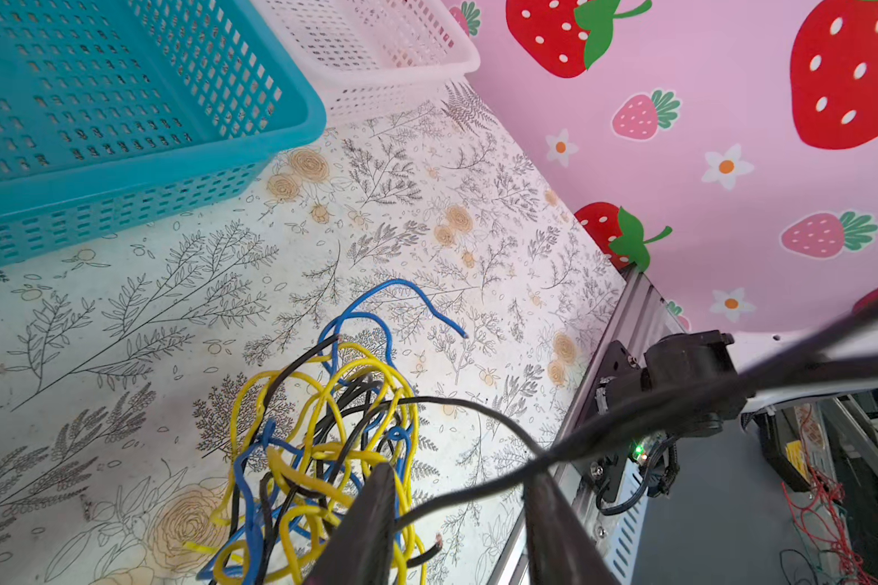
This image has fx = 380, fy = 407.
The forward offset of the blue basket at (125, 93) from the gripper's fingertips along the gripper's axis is 27.4 centimetres.
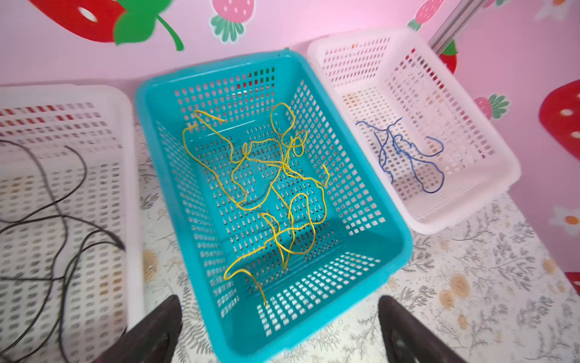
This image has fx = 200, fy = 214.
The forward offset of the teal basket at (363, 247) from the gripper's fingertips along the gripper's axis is 17.5 centimetres.
